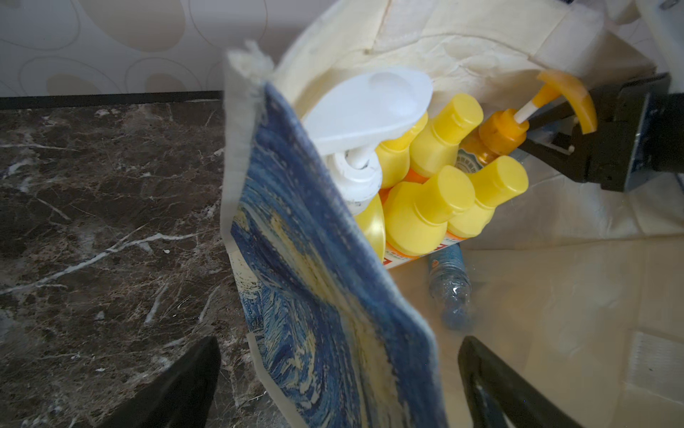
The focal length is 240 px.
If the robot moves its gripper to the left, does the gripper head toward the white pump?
No
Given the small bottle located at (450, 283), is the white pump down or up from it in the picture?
Up
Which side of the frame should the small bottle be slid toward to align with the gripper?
Left
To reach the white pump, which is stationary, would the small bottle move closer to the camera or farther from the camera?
Closer
